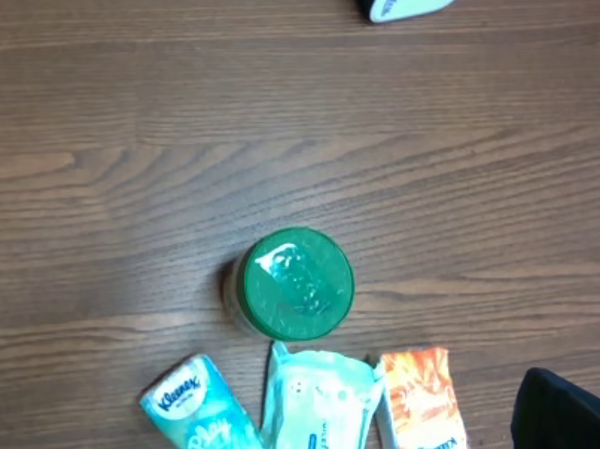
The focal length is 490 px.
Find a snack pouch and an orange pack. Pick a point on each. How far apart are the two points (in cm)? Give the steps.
Snack pouch: pixel (325, 388), depth ≈ 32.4 cm
Orange pack: pixel (420, 425), depth ≈ 32.5 cm
Gap in the image plane ≈ 7.0 cm
Depth gap = 32.5 − 32.4 = 0.1 cm
Total distance = √(gap in the image plane² + depth gap²) = √(7.0² + 0.1²) = 7.0 cm
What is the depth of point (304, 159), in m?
0.38
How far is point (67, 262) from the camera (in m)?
0.34
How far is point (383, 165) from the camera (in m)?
0.39
